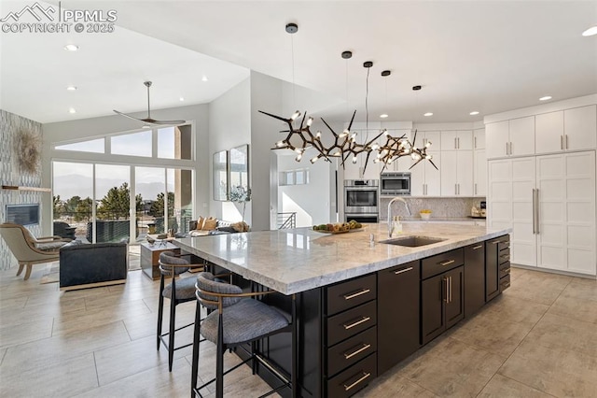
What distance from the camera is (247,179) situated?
257 inches

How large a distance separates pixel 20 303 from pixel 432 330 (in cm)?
481

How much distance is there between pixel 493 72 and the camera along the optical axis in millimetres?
3492

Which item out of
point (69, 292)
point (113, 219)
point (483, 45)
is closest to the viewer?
point (483, 45)

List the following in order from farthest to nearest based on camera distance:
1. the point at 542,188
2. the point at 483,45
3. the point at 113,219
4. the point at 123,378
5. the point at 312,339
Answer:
1. the point at 113,219
2. the point at 542,188
3. the point at 483,45
4. the point at 123,378
5. the point at 312,339

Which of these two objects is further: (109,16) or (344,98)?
(344,98)

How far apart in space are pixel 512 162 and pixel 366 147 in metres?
3.59

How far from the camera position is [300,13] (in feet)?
7.57

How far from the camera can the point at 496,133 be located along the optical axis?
534cm

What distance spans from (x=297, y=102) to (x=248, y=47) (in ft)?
11.2

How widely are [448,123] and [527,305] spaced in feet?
12.8

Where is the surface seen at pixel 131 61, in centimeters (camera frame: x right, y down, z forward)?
(-271, -222, 464)

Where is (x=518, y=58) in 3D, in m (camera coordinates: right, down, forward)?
(2.39, -1.53, 3.12)

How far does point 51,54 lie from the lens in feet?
12.7

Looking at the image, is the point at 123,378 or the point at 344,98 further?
the point at 344,98

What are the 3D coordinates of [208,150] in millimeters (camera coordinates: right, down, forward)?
(-2734, -1459, 8711)

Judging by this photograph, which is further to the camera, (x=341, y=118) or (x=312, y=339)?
(x=341, y=118)

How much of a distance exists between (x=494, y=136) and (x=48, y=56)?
7268mm

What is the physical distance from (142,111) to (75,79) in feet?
8.78

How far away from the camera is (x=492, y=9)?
227 cm

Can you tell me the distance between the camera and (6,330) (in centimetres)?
289

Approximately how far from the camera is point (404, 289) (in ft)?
7.06

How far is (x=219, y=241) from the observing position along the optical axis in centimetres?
275
